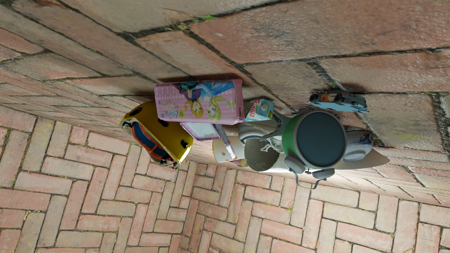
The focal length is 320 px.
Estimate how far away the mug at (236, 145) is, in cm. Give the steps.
Opposite edges: (212, 152), (244, 146)
Physical size ≈ 10.1 cm
Size in the image = sqrt((244 - 212)^2 + (152 - 146)^2) = 33 px
Distance = focal length * physical size / size in the image = 320 * 10.1 / 33 = 97.9 cm
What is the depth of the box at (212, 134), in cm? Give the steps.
Opposite edges: (180, 123), (235, 153)
Physical size ≈ 15.8 cm
Size in the image = sqrt((235 - 180)^2 + (153 - 123)^2) = 63 px
Distance = focal length * physical size / size in the image = 320 * 15.8 / 63 = 80.3 cm
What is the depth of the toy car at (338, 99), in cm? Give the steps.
Opposite edges: (307, 101), (367, 106)
Physical size ≈ 10.0 cm
Size in the image = sqrt((367 - 307)^2 + (106 - 101)^2) = 60 px
Distance = focal length * physical size / size in the image = 320 * 10.0 / 60 = 53.3 cm
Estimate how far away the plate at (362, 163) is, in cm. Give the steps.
Opposite edges: (333, 167), (385, 156)
Physical size ≈ 14.8 cm
Size in the image = sqrt((385 - 333)^2 + (167 - 156)^2) = 53 px
Distance = focal length * physical size / size in the image = 320 * 14.8 / 53 = 89.4 cm
